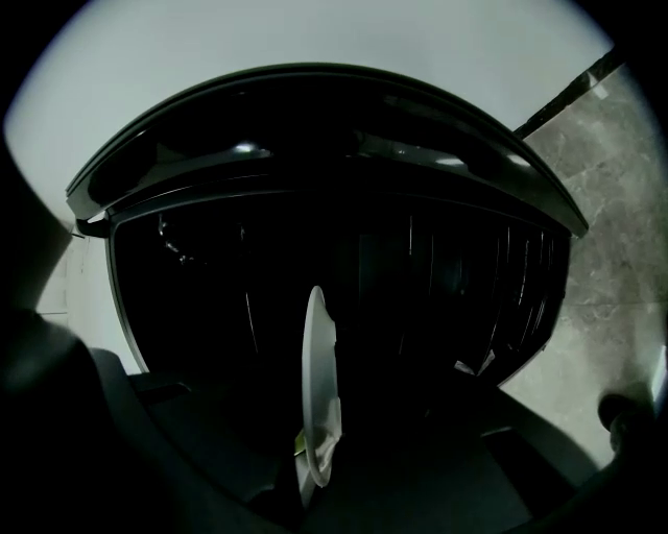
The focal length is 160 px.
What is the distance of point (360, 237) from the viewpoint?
0.400m

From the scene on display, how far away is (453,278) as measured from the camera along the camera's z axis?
471 millimetres

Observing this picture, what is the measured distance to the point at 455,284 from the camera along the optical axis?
47.6 centimetres

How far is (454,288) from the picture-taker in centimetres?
47.7

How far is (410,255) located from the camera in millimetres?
427

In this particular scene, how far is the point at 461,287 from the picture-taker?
486 mm
